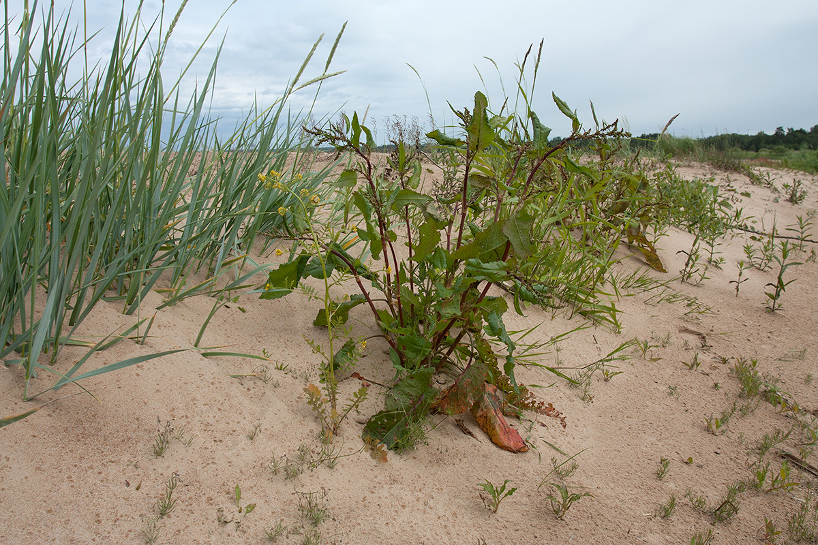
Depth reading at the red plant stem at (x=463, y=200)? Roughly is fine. 37 inches.
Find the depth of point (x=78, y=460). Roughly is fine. 29 inches.
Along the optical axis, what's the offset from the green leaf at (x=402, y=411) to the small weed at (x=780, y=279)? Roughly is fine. 30 inches.
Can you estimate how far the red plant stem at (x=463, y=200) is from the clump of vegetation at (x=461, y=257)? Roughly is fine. 4 inches.
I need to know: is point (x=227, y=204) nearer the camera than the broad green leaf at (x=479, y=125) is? No.
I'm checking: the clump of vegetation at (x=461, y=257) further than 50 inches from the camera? No.
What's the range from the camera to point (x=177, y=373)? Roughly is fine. 35 inches.
